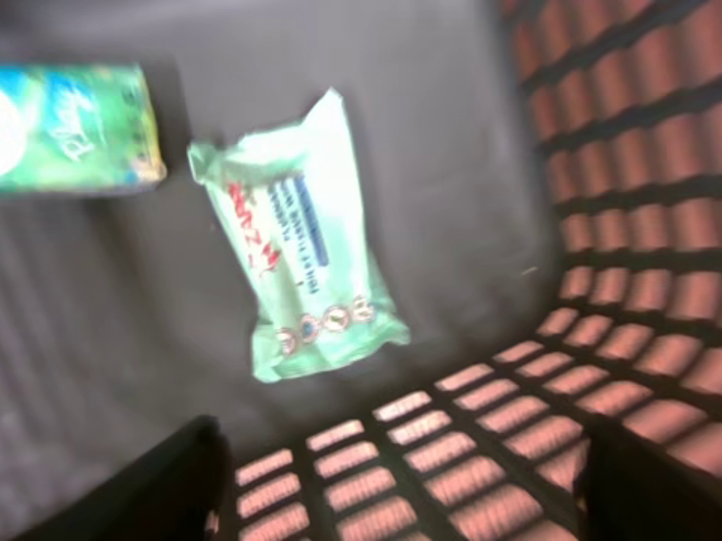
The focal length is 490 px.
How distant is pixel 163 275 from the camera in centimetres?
24.4

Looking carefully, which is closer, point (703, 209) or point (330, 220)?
point (703, 209)

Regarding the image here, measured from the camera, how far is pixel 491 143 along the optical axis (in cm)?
28.0

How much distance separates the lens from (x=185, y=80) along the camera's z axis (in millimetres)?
242

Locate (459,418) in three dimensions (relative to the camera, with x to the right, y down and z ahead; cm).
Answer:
(4.5, 6.8, 22.1)

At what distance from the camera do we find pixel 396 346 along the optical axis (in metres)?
0.27

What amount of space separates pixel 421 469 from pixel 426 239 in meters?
0.13

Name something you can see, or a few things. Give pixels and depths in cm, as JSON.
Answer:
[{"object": "green pack", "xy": [306, 242], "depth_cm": 25.0}, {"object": "tissue box", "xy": [39, 126], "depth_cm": 19.2}]

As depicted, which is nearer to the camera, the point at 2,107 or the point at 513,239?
the point at 2,107

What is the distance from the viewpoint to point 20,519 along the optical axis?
23.4 centimetres

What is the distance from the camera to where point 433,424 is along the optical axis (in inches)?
8.83

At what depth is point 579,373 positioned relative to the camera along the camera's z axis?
0.22 m

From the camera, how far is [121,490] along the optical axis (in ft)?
0.22

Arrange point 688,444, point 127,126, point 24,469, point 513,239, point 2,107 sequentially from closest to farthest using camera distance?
point 688,444 < point 2,107 < point 127,126 < point 24,469 < point 513,239

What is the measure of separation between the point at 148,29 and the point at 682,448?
11.17 inches

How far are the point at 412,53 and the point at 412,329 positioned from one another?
153 mm

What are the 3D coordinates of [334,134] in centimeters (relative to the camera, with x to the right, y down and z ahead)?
(-1.4, -7.2, 26.0)

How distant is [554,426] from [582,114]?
0.489 ft
